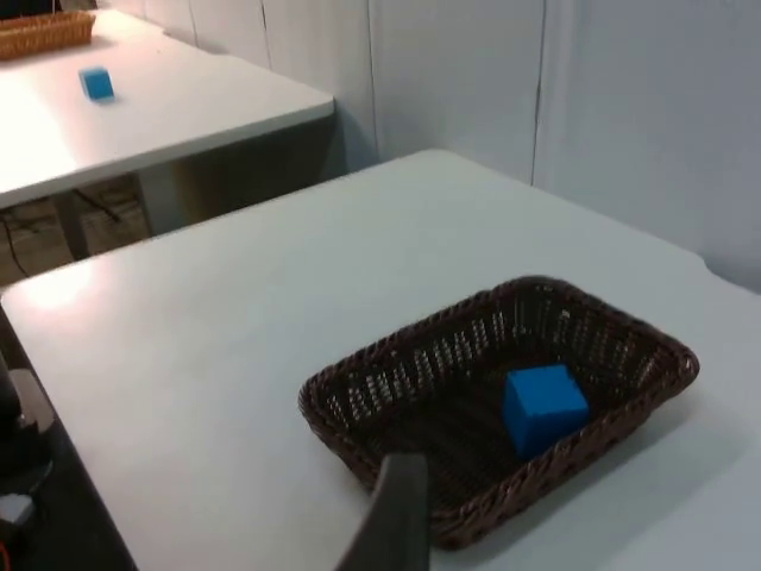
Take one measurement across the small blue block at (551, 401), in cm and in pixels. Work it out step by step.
Actual span: about 6.8 cm
Endpoints: (504, 422), (580, 390)
Span in the image = sqrt((580 - 504)^2 + (422 - 390)^2) = 82 px
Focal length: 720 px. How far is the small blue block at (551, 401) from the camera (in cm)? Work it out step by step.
Distance from the camera = focal length * actual span / span in the image = 720 * 6.8 / 82 = 59.7 cm
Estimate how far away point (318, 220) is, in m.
0.990
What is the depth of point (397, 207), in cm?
101.4
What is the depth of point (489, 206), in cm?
100.5
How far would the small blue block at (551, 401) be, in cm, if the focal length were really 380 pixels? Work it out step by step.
Distance from the camera = focal length * actual span / span in the image = 380 * 6.8 / 82 = 31.5 cm
